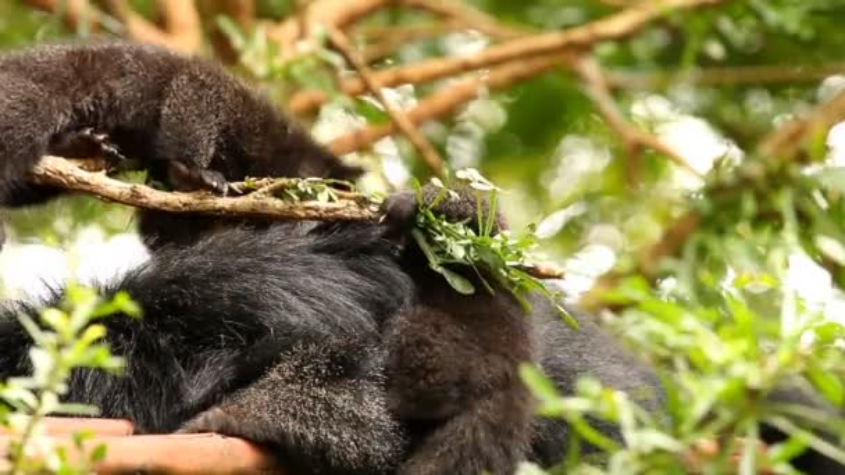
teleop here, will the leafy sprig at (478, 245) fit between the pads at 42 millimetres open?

no

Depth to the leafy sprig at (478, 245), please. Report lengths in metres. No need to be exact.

1.48 metres

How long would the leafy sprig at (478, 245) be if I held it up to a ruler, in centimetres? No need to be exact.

17 centimetres

